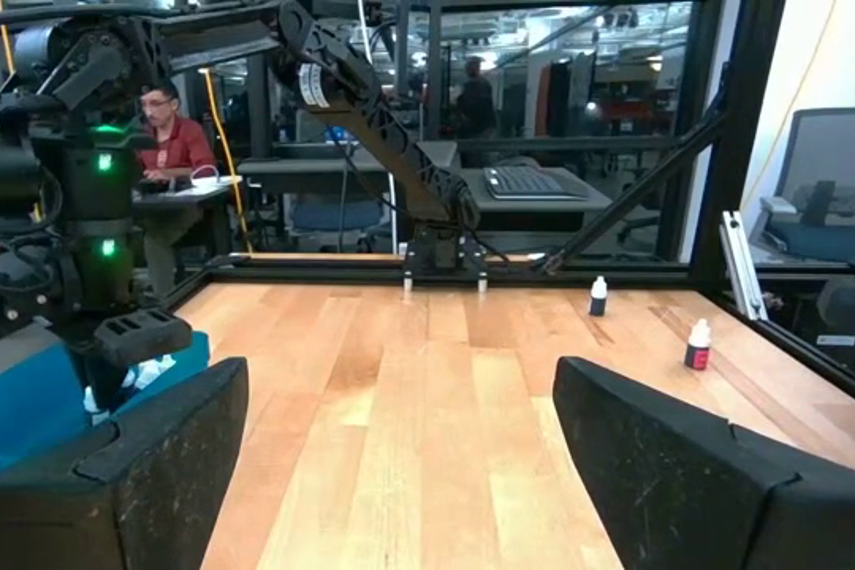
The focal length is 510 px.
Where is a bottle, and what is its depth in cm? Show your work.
Position in the image: (699, 342)
Endpoints: (694, 369), (704, 318)
Size in the image = √((704 − 694)² + (369 − 318)²) = 52 px
Real size ≈ 5.2 cm
Depth = focal length × real size ÷ size in the image = 510 × 5.2 ÷ 52 = 51.0 cm
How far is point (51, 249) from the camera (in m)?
0.324
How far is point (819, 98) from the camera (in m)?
1.437
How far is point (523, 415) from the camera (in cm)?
43.2
